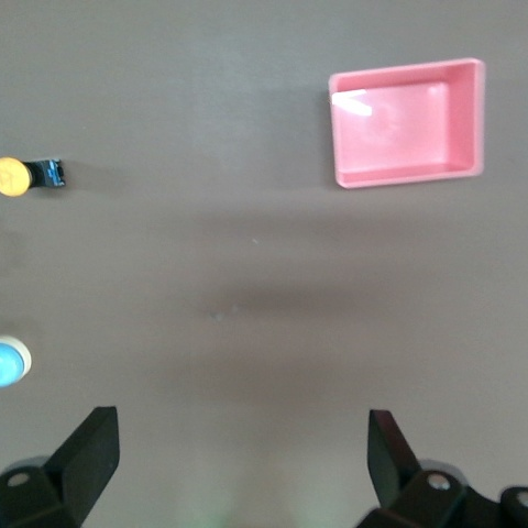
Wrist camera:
Question: How far forward must the end effector still travel before its fingertips draw level with the yellow button? I need it in inches. Round it. Return JSON.
Answer: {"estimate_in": 11}

Question: How far does the arm still need to advance before the fingertips are even with the pink box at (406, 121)? I need it in inches. Round it. Return JSON.
Answer: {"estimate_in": 13}

Question: how far is the yellow button off the gripper centerline, left or right? I need it in inches. Round it. Return JSON. Positive means left.
Answer: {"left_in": 10}

Question: In the wrist view, how should the gripper be shifted to sit in line with the pink box? I need it in inches. Round it. Return JSON. Count left and down as positive.
Answer: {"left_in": -6, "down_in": -7}

Question: What's the image-vertical offset of the yellow button from the gripper's line in the wrist camera? I need it in inches. Round it. Return JSON. Positive means down.
Answer: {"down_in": -5}

